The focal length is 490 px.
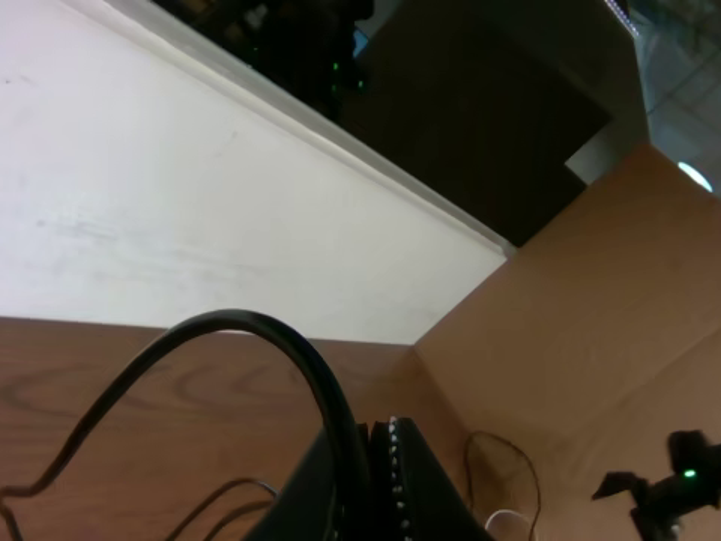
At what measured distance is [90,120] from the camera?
17.44 inches

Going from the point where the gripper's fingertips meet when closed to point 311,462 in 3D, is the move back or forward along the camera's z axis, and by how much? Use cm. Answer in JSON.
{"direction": "back", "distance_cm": 2.1}

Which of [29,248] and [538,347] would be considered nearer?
[29,248]

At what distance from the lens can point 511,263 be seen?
1.223 metres

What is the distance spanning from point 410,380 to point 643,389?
51.3cm

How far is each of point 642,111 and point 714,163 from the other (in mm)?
2841

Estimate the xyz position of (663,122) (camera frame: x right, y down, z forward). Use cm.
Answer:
(227.1, -111.0, 359.0)

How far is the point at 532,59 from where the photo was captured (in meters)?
0.885

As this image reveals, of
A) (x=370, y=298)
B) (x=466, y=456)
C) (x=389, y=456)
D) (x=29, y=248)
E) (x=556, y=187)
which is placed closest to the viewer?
(x=389, y=456)

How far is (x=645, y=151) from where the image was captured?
41.96 inches

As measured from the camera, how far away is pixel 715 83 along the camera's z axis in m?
2.973

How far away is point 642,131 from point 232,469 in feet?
3.673

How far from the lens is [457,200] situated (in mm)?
1057

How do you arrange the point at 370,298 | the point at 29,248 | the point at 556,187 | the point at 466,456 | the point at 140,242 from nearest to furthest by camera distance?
1. the point at 29,248
2. the point at 140,242
3. the point at 370,298
4. the point at 466,456
5. the point at 556,187

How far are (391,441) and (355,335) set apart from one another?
103.8 cm

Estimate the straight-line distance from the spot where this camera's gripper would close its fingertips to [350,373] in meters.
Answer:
0.944

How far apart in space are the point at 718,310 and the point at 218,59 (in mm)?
1022

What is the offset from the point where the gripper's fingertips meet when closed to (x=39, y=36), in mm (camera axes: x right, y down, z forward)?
(-246, -212, 279)

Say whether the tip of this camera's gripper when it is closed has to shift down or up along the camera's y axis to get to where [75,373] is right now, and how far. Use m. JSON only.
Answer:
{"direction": "down", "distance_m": 0.086}

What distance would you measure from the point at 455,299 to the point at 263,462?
72.9 cm

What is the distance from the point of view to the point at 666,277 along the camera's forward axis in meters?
1.015

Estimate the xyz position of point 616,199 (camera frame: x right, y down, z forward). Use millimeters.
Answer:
(580, -162, 1090)

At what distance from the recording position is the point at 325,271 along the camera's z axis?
84.1 cm

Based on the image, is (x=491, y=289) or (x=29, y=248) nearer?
(x=29, y=248)

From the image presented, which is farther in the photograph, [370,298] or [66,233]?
[370,298]

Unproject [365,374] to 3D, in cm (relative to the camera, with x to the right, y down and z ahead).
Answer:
(1.2, 22.7, 106.3)

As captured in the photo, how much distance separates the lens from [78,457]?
1.663 feet
